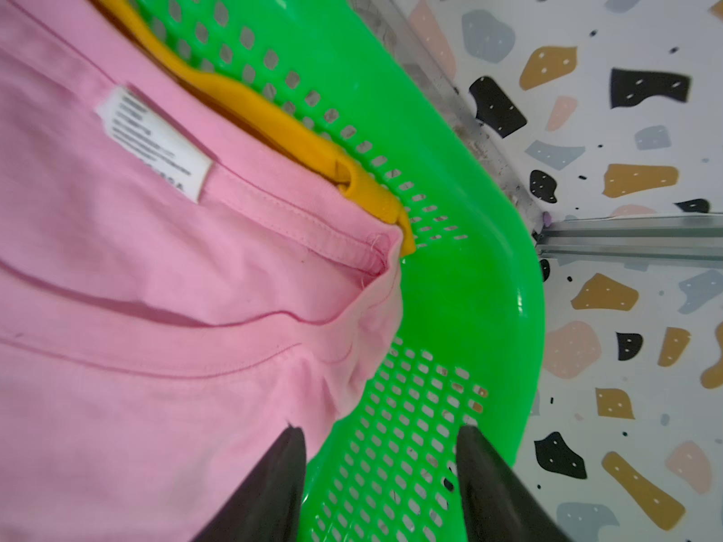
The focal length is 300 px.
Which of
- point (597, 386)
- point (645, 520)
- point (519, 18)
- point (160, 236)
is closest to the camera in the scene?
point (160, 236)

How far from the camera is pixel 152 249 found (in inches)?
4.36

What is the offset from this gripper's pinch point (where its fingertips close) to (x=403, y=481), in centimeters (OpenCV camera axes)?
(1.6, 5.7, 7.0)

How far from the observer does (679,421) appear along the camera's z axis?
0.213 m

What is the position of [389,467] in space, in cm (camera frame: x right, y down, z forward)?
(1.7, 10.4, 17.2)

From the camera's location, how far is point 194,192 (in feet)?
0.350

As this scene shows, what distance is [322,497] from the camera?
0.622 ft

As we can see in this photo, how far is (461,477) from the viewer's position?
90 mm

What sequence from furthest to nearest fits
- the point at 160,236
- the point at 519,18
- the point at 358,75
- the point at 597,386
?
1. the point at 597,386
2. the point at 519,18
3. the point at 160,236
4. the point at 358,75

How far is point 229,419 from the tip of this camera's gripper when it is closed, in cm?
6.7

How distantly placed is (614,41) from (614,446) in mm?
277

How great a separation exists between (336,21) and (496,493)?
0.380ft

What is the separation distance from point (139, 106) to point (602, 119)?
0.907ft

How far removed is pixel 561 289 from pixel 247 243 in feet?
1.113

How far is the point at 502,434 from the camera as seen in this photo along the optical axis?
14.4cm

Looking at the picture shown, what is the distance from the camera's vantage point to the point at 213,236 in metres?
0.112

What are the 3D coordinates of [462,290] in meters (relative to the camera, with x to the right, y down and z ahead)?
(0.054, 0.010, 0.156)

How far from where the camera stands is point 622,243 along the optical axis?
26.9 cm

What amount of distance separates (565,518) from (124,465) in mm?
310

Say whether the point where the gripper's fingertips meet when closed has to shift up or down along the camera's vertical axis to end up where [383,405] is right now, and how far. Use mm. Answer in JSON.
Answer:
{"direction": "down", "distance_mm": 26}

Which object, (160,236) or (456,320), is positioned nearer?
(160,236)

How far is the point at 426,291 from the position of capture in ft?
0.564

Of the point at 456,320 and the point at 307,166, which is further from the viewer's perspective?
the point at 456,320

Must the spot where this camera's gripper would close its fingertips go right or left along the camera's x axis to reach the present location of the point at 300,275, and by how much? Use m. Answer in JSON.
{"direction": "left", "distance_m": 0.030}

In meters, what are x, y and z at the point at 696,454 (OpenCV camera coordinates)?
(0.241, 0.123, 0.201)

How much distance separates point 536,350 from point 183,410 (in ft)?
0.503

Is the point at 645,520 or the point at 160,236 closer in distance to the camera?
the point at 160,236
